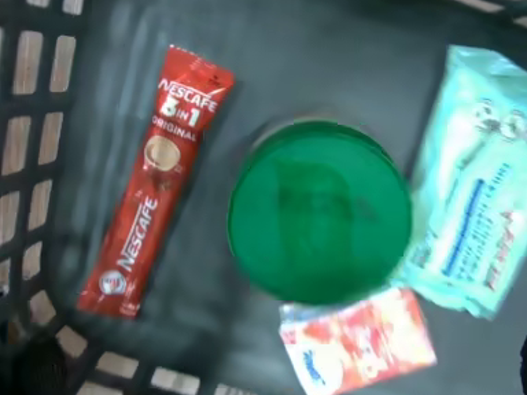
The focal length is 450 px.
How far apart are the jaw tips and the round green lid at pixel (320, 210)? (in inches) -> 3.0 in from the fingertips.
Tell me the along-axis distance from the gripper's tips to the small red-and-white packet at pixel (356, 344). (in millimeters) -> The small red-and-white packet at pixel (356, 344): 119 mm.
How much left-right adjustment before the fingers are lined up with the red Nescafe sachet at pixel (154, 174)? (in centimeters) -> Roughly 7.5 cm to the left for the red Nescafe sachet at pixel (154, 174).
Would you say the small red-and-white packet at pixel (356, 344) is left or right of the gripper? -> My answer: right.
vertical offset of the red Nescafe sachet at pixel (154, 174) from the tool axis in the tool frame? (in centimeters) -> The TCP, moving up or down in the gripper frame to center on the red Nescafe sachet at pixel (154, 174), needs to go 2.2 cm down.
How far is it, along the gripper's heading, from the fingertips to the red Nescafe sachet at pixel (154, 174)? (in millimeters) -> 149 mm from the fingertips.
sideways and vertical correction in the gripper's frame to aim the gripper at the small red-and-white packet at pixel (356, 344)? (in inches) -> The sideways and vertical offset from the gripper's axis to the small red-and-white packet at pixel (356, 344) is 1.4 in to the right and 4.5 in down.
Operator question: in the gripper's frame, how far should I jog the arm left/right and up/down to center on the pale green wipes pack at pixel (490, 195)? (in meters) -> In the gripper's own frame, pointing the fingers straight at the pale green wipes pack at pixel (490, 195) calls for a shift of 0.101 m to the right and 0.027 m down.
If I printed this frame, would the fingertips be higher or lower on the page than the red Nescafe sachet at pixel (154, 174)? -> In the frame, the fingertips appear lower than the red Nescafe sachet at pixel (154, 174).
